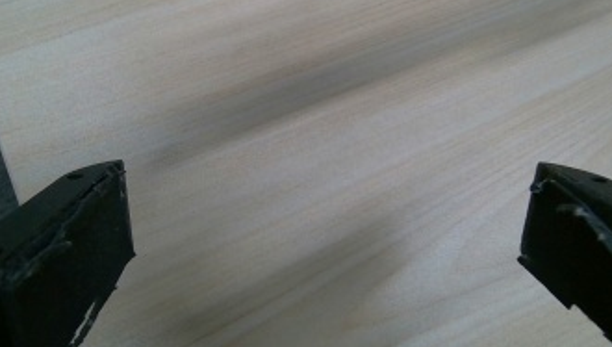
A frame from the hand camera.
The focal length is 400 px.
**Question:** distance camera point [221, 39]
(Unit: centimeters) Return JSON.
**Answer:** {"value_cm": 13.4}

**Question:** Depth to point [471, 15], please. (Unit: centimeters) Return JSON.
**Answer:** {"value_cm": 15.2}

**Question:** please estimate depth for point [468, 78]
(Unit: centimeters) Return JSON.
**Answer:** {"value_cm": 14.7}

**Question:** How far off is point [531, 6] from whoever took this picture? (Unit: centimeters) Return JSON.
**Answer:** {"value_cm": 15.8}

**Question:** what's the real distance point [468, 78] to point [160, 312]
(Unit: centimeters) Return JSON.
**Answer:** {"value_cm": 12.9}

**Question:** How much farther into the scene does point [599, 336] lie than point [160, 312]? (Unit: centimeters) Return JSON.
**Answer:** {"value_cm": 2.2}

**Question:** Say the depth of point [455, 132]. (Unit: centimeters) Return JSON.
**Answer:** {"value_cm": 14.2}

